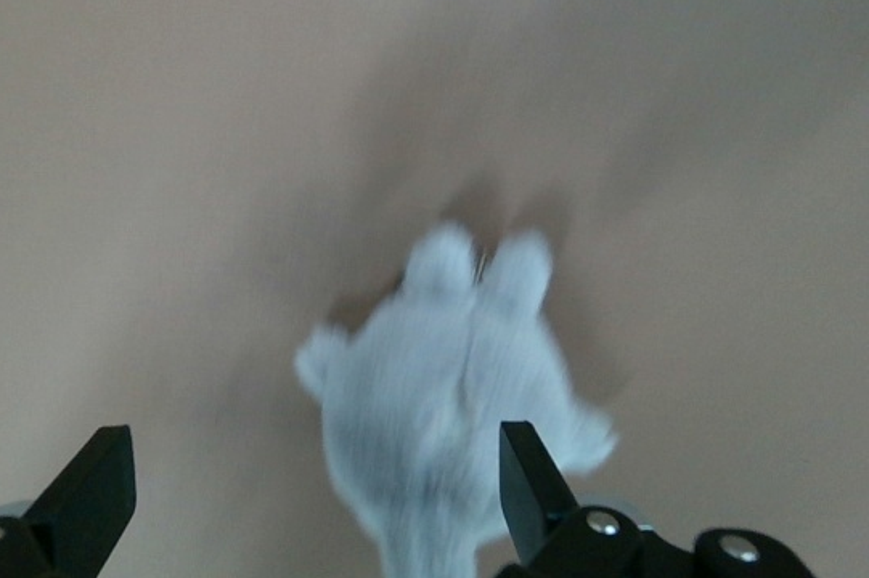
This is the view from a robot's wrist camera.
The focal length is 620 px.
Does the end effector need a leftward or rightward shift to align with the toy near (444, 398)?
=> Right.
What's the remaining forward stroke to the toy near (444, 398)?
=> Around 5.3 cm.
